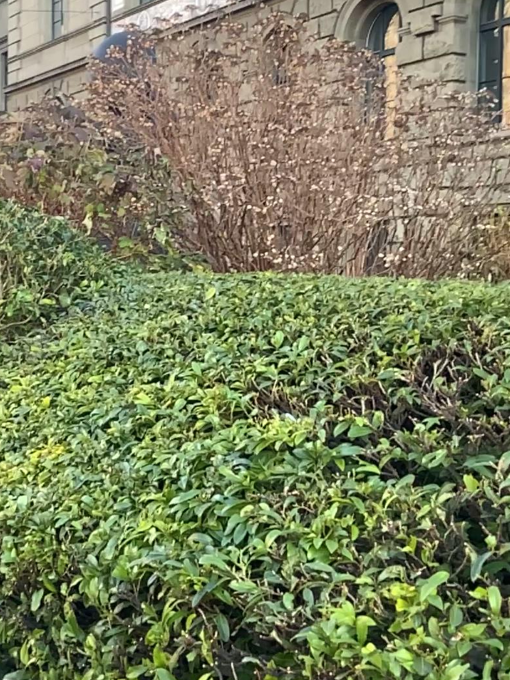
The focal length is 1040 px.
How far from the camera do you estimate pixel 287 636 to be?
2509 millimetres

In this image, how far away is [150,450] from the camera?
11.6ft

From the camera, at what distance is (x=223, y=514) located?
294 centimetres

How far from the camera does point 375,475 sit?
2.91 m

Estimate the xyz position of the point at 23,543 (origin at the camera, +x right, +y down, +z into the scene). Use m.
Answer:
(-0.77, 0.68, 3.44)

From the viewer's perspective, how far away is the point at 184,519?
304 cm

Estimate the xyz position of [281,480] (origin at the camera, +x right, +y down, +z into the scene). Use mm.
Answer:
(77, 402, 3009)

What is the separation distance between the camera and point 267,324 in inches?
167

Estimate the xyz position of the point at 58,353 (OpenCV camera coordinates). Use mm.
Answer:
(-932, 65, 4858)

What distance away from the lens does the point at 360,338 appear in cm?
379

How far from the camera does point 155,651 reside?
109 inches

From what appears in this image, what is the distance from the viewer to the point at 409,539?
2.60m
